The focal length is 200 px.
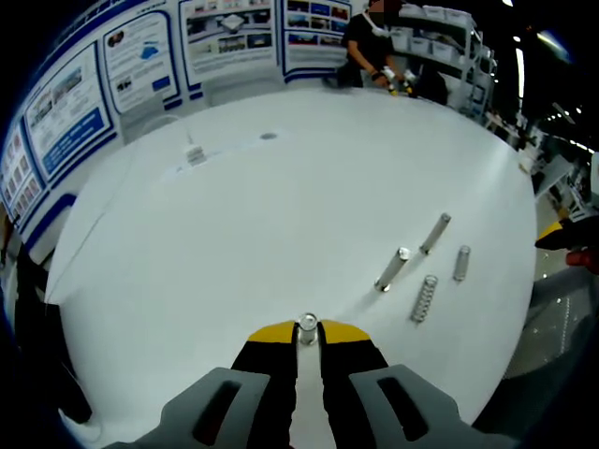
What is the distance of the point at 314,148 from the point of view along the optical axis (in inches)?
14.55

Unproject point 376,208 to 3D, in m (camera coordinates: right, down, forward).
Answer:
(0.100, -0.029, 0.256)

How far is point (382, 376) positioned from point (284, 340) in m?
0.048

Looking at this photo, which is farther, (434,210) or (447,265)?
(434,210)

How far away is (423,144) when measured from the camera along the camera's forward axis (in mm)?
421

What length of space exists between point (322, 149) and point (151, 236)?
33.8cm

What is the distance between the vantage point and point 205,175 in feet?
1.046

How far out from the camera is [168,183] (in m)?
0.313

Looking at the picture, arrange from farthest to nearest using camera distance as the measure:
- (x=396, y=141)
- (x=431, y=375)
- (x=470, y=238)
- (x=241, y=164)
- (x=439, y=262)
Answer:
(x=396, y=141), (x=241, y=164), (x=470, y=238), (x=439, y=262), (x=431, y=375)

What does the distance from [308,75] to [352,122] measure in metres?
1.983

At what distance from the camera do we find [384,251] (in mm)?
210

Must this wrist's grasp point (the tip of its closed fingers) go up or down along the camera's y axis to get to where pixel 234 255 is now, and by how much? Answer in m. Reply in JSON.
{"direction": "up", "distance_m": 0.029}

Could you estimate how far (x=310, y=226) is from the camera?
0.236 m

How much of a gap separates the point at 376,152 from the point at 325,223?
233mm

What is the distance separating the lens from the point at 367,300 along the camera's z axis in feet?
0.570

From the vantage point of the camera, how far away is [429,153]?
38.5 cm

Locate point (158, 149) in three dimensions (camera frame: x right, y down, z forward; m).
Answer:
(-0.438, -0.244, 0.450)

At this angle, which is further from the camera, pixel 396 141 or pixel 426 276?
pixel 396 141

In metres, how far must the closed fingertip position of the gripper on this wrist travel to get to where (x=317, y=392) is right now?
0.073

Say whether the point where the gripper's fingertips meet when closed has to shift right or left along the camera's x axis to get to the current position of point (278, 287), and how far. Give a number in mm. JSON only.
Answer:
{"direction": "left", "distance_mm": 27}

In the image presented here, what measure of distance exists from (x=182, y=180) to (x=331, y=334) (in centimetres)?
36.0

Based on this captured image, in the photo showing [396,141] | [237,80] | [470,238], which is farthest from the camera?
[237,80]

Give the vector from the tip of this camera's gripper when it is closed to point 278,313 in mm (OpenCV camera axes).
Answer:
(-26, 18, 52)

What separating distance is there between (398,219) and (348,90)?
898 millimetres

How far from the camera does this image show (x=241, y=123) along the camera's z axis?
0.505 metres

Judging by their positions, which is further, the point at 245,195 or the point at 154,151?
the point at 154,151

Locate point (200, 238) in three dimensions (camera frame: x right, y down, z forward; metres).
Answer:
(-0.127, 0.012, 0.225)
